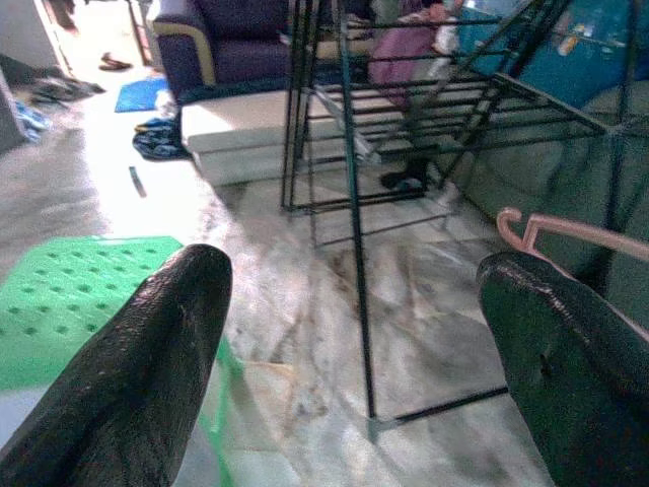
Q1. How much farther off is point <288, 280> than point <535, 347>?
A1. 1048 mm.

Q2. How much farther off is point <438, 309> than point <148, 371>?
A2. 997 mm.

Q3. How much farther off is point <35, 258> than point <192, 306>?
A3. 518 mm.

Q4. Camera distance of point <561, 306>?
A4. 72 mm.

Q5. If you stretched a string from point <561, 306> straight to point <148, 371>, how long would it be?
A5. 68 mm.

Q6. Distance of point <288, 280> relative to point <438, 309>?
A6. 401 mm.

